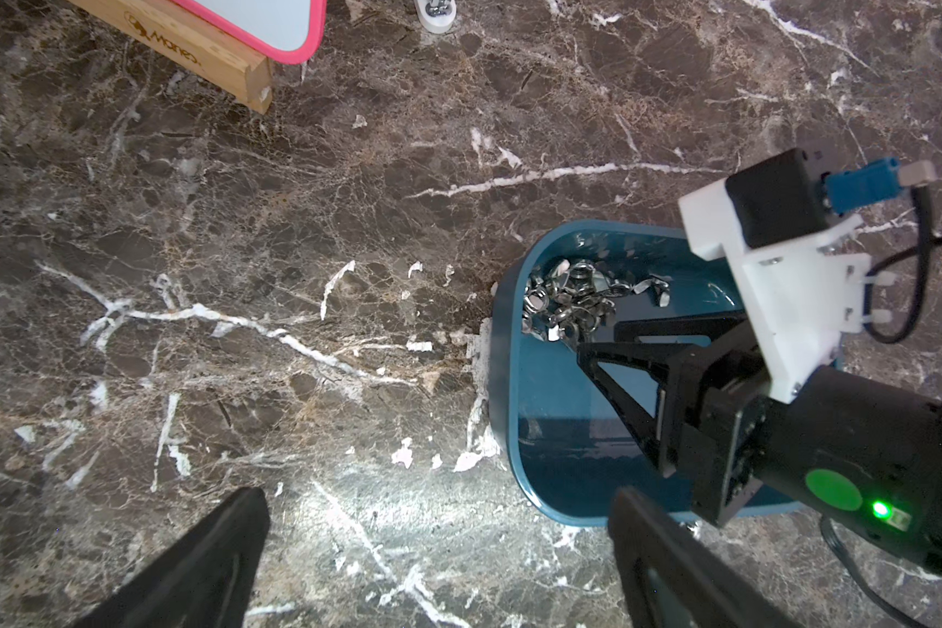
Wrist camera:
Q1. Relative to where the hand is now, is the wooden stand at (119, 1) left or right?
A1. Left, no doubt.

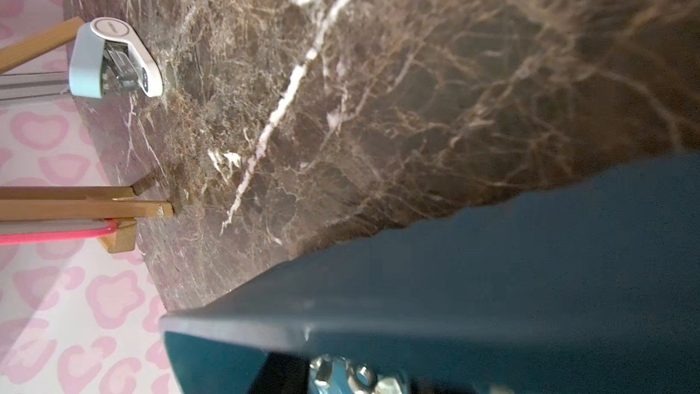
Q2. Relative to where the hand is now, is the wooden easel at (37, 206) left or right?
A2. Left, no doubt.

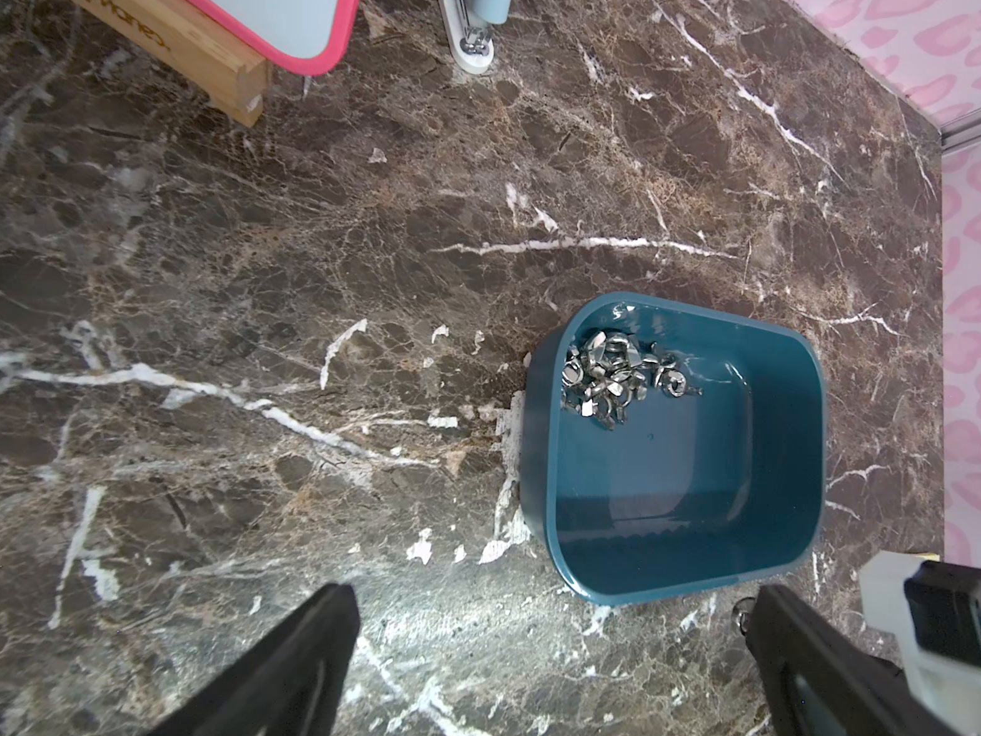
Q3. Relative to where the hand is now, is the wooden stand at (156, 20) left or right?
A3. Left, no doubt.

